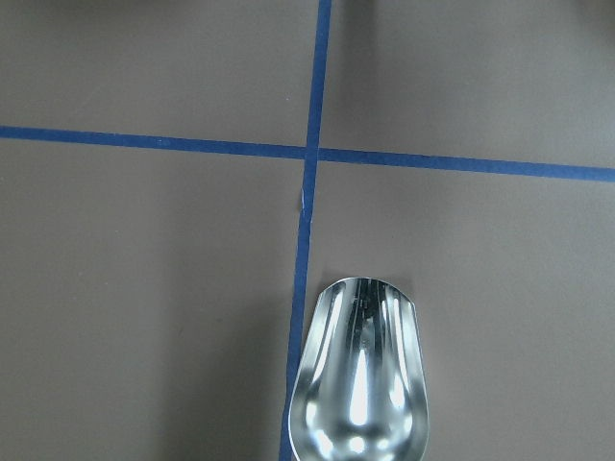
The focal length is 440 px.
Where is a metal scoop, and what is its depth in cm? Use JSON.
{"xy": [359, 396], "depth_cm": 32.2}
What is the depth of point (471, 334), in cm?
34.0
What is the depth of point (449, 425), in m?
0.343
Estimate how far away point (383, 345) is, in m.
0.325
